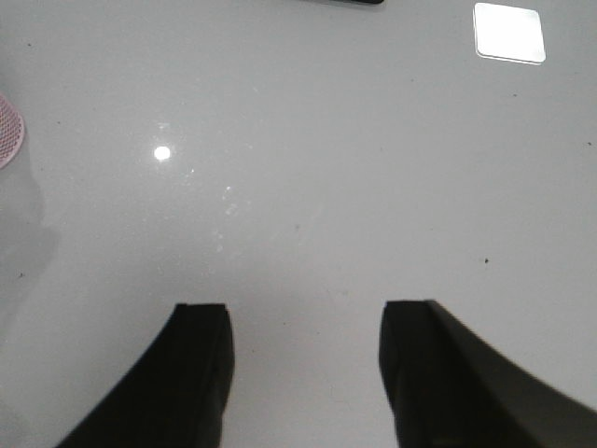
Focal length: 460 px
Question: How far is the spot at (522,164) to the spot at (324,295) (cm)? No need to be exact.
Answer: Approximately 21 centimetres.

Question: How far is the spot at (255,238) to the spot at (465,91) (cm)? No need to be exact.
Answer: Approximately 24 centimetres.

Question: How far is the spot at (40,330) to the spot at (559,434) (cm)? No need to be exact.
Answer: Approximately 33 centimetres.

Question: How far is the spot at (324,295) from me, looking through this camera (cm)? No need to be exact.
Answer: Approximately 34 centimetres.

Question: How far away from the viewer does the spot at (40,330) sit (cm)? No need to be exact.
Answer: Approximately 31 centimetres.

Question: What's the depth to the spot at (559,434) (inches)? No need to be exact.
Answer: Approximately 3 inches.

